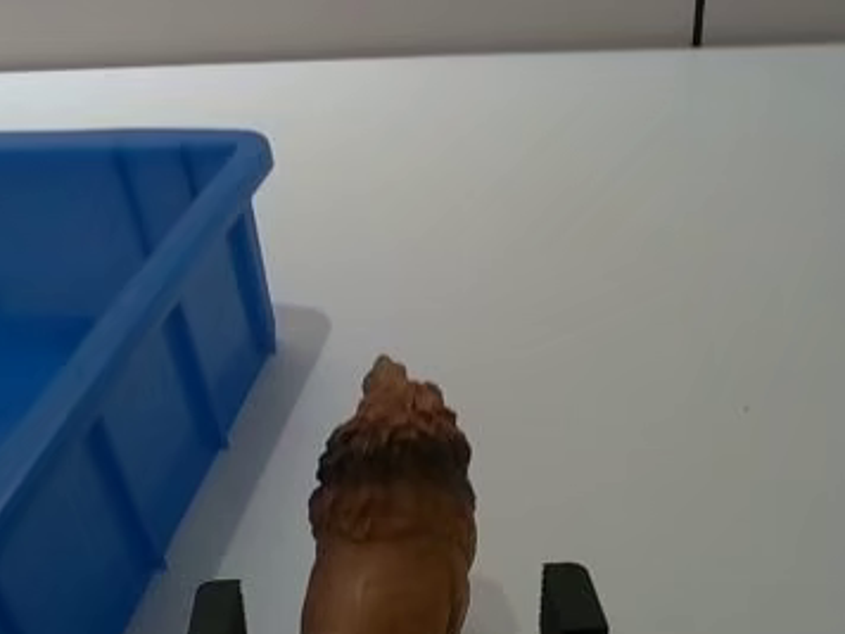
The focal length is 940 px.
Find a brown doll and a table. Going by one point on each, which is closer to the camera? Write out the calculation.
Brown doll: at (390, 473), depth ≈ 17.8 cm
Table: at (798, 271), depth ≈ 32.3 cm
Compare the depths: 17.8 < 32.3
Closer: brown doll
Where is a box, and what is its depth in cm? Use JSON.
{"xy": [122, 307], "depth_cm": 22.1}
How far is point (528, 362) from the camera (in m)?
0.30
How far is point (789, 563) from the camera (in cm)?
22.9
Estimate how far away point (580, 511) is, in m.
0.25
